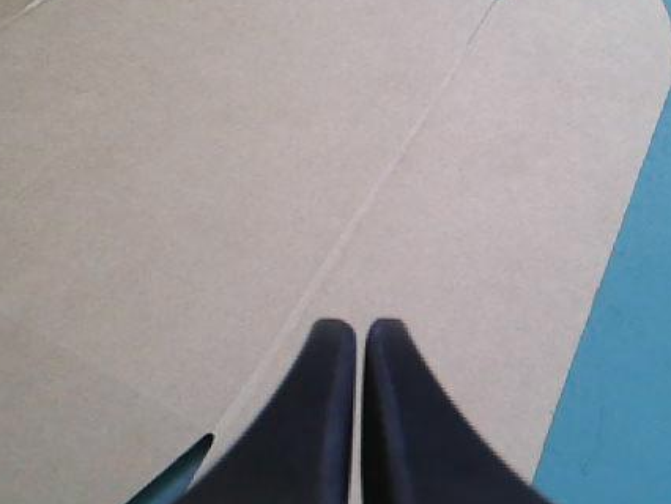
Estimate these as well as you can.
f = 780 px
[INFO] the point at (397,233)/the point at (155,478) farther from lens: the point at (397,233)
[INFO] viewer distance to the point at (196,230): 30.9 centimetres
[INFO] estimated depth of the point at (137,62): 35.2 centimetres
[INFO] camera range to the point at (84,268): 29.3 centimetres
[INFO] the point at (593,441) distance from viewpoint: 28.8 centimetres
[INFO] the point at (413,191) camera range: 33.6 centimetres
